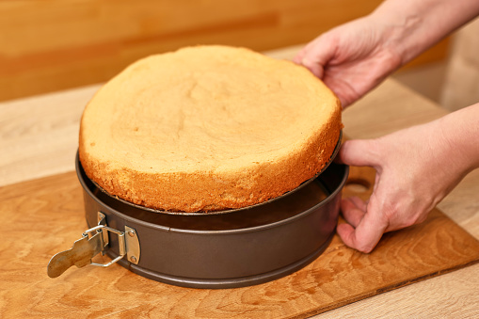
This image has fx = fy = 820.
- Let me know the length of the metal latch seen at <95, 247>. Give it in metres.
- Approximately 0.085 m.
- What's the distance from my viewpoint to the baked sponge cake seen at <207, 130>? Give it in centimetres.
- About 77.8 cm from the camera.
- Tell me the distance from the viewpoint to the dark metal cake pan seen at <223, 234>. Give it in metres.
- The depth is 0.720 m.
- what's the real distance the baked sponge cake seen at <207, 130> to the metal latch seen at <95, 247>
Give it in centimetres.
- 15.2 cm
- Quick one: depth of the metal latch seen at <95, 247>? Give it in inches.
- I'd say 29.8 in.
